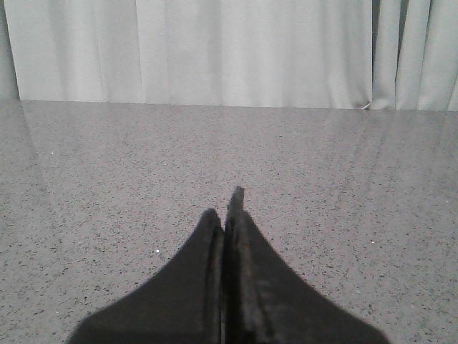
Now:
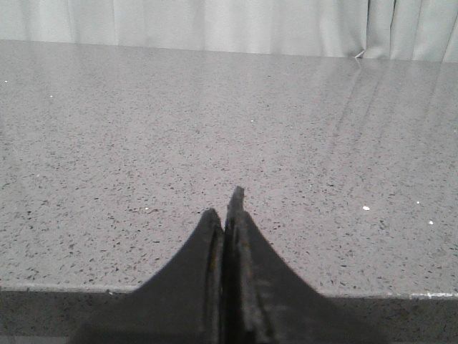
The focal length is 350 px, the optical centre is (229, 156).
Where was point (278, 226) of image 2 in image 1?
hidden
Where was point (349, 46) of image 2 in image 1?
[356, 98]
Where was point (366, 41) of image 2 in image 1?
[371, 94]
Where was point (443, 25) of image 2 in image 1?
[446, 78]
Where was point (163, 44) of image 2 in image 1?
[185, 101]
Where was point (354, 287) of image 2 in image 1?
out of view
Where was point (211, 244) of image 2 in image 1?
on the gripper
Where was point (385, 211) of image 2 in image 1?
[373, 294]
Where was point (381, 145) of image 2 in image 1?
[376, 219]
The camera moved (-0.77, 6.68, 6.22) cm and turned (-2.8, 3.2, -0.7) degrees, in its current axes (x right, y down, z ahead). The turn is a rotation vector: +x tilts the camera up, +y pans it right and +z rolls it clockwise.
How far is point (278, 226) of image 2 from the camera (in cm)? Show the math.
Same point in image 1: hidden, so can't triangulate
Estimated depth ~ 23.9 cm
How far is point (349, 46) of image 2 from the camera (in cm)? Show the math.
Same point in image 1: (356, 98)
Lens distortion: small
With the camera's turn undone = (356, 98) rotated by (2.8, -3.2, 0.7) degrees = (336, 83)
Parallax in y = 83 - 46 = 37 px
Pixels from centre = 83 - 156 = -73 px
Depth = (focal length * move down - pixels from centre * move ahead) / parallax = (350 * 6.68 - (-73) * 6.22) / 37 = (2338 - (-454.06)) / 37 = 2792.06 / 37 = 75.5 cm
